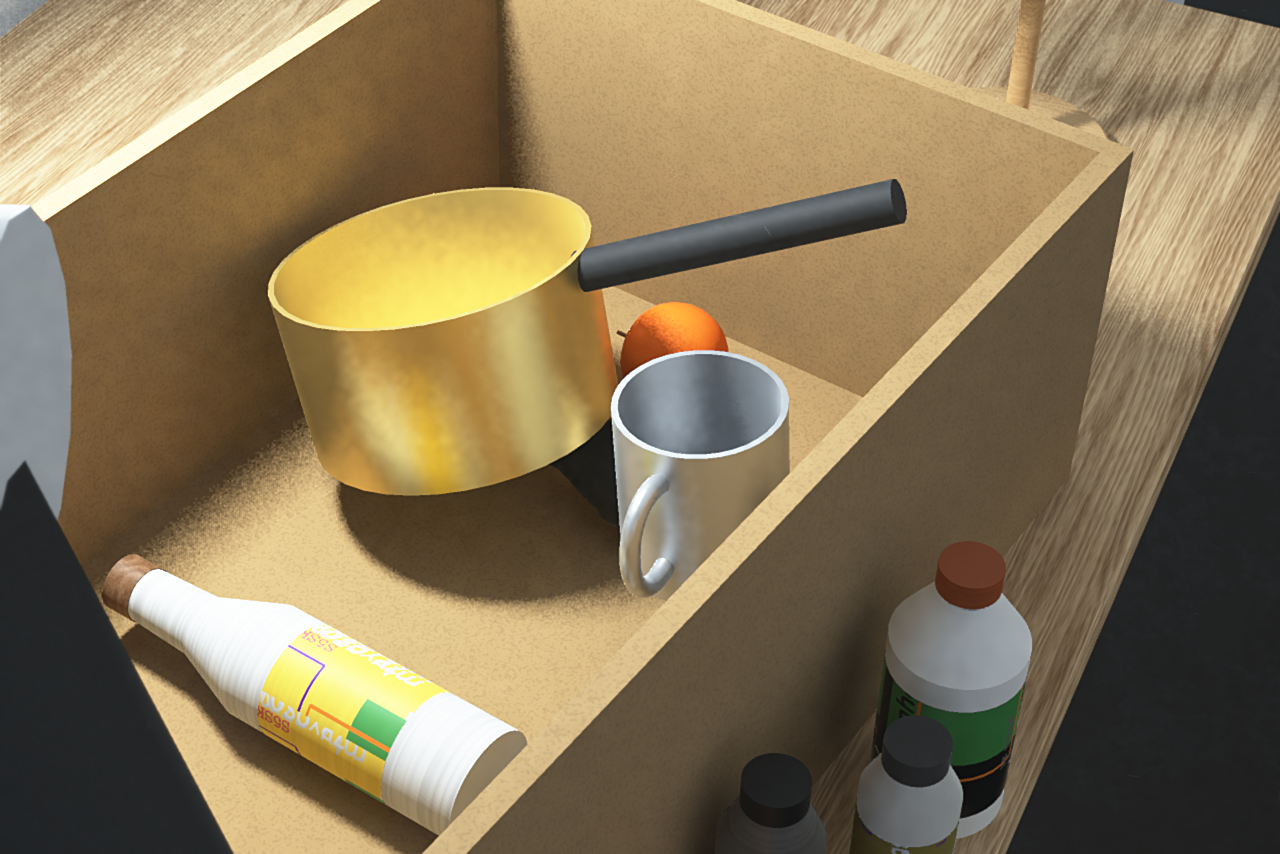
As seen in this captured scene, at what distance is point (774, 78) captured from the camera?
126.2cm

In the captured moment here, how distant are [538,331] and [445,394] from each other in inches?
2.19

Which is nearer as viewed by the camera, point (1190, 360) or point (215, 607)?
point (215, 607)

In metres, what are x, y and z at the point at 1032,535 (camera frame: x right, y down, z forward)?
(0.213, 0.059, 1.276)

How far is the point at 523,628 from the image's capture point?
1210 mm

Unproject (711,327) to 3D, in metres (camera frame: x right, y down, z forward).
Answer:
(0.040, -0.055, 1.312)

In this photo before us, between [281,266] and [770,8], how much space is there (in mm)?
568

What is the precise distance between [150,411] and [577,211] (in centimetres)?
24.6

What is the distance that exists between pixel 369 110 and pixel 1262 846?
107.4cm

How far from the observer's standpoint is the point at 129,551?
1.245 m

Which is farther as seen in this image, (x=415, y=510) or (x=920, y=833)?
(x=415, y=510)

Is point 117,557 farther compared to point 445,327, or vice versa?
point 117,557

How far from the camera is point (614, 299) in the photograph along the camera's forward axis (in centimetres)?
141.8

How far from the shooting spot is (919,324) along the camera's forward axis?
129.9cm

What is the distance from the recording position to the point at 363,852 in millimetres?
1098

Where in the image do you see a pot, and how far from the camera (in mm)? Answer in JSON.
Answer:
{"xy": [501, 355], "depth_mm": 1157}

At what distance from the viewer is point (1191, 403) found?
1.366m

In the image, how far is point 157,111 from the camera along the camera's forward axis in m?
1.562
